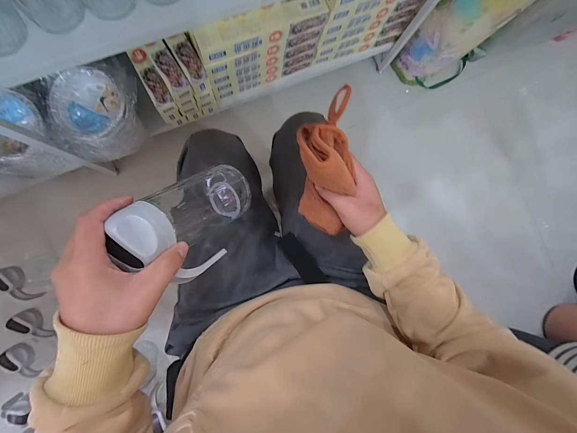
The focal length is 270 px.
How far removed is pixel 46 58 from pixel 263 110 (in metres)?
0.581

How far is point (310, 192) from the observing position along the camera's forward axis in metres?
0.368

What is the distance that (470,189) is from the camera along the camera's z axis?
3.490 feet

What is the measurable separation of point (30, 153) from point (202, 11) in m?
0.475

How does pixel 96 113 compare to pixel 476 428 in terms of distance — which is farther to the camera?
pixel 96 113

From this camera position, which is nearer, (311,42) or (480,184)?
(311,42)

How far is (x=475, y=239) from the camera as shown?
3.535 ft

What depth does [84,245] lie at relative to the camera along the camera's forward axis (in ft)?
0.745

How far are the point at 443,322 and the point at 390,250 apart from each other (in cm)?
10.8

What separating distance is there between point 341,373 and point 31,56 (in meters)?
0.650

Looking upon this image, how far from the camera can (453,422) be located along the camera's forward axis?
0.202 meters

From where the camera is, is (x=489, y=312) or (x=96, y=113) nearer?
(x=96, y=113)

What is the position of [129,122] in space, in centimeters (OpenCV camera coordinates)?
(-36.5, -21.7, 63.3)

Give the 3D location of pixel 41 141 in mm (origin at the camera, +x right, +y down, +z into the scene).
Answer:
(-518, -157, 576)

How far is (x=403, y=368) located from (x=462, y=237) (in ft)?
3.357

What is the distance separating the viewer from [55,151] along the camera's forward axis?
616mm

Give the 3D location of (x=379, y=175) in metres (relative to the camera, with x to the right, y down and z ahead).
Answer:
(0.364, -0.163, 1.105)

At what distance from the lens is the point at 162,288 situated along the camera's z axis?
0.253 m

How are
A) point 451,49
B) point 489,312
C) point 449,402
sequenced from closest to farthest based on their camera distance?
1. point 449,402
2. point 451,49
3. point 489,312

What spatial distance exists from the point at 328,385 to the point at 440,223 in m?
1.025

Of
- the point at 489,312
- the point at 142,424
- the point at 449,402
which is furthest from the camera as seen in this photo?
the point at 489,312

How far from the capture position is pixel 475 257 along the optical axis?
3.523 feet

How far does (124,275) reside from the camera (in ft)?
0.789
